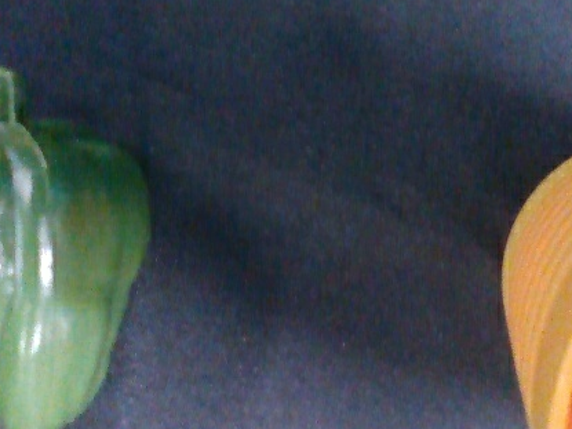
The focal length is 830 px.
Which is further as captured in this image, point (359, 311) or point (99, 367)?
point (359, 311)

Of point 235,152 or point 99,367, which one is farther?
point 235,152

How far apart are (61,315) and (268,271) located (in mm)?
50

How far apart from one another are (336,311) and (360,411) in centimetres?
2.2

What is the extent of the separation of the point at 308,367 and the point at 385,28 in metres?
0.074

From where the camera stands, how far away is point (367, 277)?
177 mm

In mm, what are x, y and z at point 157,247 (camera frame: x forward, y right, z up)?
(179, -27, -7)

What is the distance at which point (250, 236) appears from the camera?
0.585 ft

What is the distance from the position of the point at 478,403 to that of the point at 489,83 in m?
0.067

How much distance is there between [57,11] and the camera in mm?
179

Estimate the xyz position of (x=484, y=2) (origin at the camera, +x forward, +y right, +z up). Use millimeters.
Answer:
(175, 42, 45)

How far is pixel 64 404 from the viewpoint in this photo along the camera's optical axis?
153mm

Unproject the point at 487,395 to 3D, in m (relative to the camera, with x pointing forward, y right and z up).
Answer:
(0.176, 0.042, -0.038)

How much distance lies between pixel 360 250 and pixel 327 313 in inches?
0.60

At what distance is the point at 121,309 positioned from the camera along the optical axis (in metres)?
0.157

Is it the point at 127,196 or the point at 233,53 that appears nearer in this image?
the point at 127,196

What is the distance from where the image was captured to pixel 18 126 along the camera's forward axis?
0.145m

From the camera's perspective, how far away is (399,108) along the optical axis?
0.578 ft

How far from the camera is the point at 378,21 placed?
17.6 centimetres

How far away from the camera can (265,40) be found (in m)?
0.177
